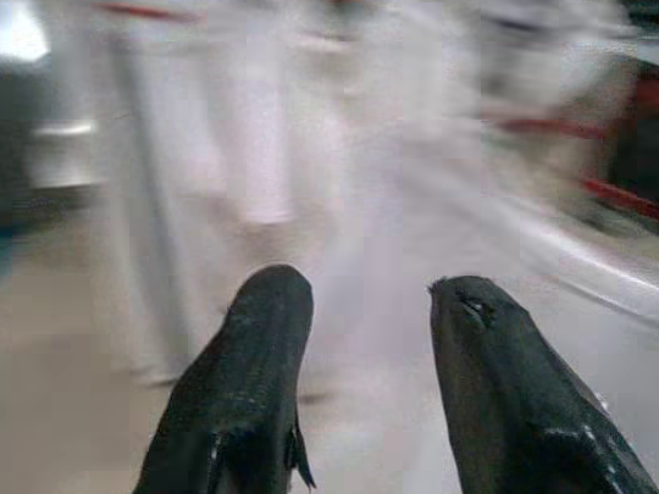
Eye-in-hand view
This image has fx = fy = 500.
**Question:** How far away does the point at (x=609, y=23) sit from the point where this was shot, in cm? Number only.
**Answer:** 77.9

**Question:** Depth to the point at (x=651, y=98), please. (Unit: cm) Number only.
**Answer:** 81.9

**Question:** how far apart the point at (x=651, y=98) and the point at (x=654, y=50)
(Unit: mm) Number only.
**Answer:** 74

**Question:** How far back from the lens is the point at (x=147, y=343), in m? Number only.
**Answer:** 0.931

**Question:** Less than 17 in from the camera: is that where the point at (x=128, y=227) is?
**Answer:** no

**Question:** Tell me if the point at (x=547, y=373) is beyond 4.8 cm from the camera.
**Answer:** yes

